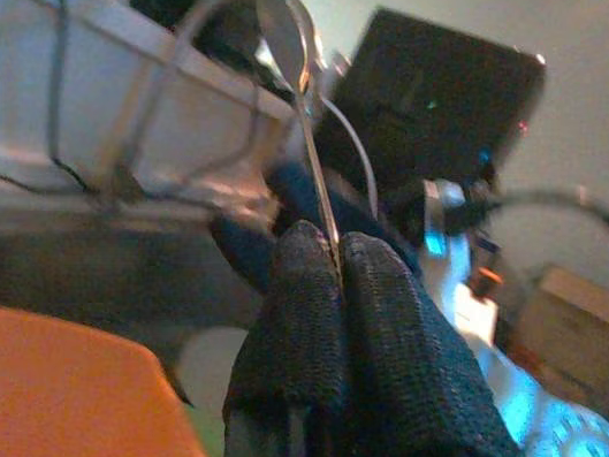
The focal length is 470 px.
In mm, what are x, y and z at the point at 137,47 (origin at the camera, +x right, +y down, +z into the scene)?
(-195, -210, 523)

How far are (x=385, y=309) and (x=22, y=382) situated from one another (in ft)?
0.748

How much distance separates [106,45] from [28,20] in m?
0.091

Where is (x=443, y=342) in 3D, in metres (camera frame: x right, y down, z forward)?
(0.018, 0.015, 0.063)

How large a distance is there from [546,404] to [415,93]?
57.1 centimetres

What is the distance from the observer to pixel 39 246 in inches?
17.93

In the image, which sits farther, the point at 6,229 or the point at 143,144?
the point at 143,144

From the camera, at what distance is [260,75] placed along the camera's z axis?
0.742 meters

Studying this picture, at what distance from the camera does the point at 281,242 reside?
0.094m

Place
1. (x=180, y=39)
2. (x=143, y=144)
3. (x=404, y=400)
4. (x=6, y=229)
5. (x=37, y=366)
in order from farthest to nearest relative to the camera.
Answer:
(x=143, y=144), (x=180, y=39), (x=6, y=229), (x=37, y=366), (x=404, y=400)

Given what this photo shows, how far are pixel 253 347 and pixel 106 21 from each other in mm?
511

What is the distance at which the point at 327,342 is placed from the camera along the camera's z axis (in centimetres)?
6.1

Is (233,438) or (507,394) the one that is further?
(507,394)

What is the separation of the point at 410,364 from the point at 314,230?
0.042 m

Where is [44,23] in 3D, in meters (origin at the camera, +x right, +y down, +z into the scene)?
(-0.250, -0.196, 0.424)

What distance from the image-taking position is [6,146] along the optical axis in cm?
47.6

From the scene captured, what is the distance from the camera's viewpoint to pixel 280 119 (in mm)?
833

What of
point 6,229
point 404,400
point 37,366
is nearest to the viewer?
point 404,400

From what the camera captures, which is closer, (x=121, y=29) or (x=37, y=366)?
(x=37, y=366)

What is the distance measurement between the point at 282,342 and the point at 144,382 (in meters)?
0.201

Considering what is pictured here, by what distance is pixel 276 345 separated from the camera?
6.2 centimetres

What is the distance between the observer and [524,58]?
669 millimetres

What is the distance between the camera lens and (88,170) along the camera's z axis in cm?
56.6
